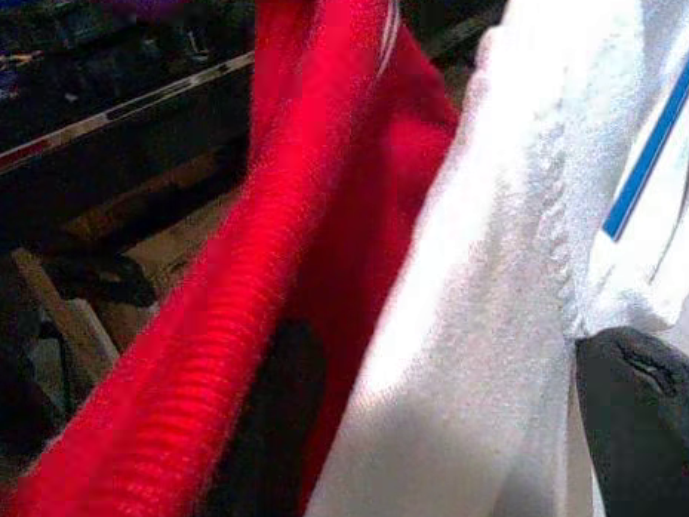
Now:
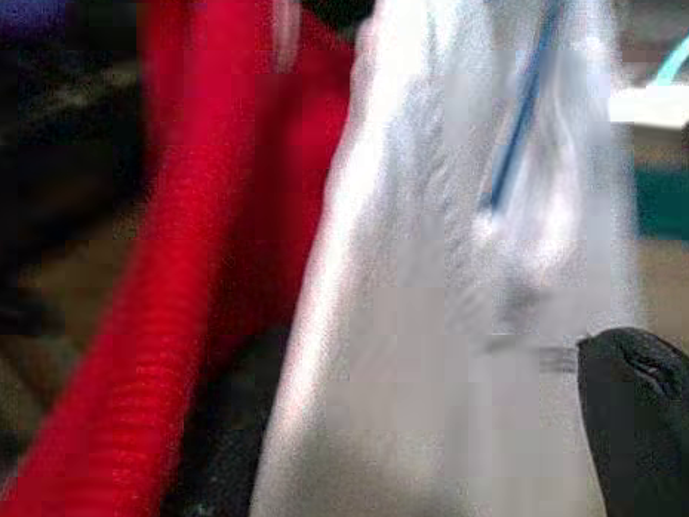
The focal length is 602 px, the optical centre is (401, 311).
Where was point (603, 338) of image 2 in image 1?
on the gripper
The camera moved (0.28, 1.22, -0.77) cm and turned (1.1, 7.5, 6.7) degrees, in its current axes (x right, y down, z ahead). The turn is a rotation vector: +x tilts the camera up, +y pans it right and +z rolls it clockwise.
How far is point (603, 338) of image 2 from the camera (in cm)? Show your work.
Same point in image 1: it moves with the camera, so can't triangulate
Depth by eye ≈ 9.2 cm
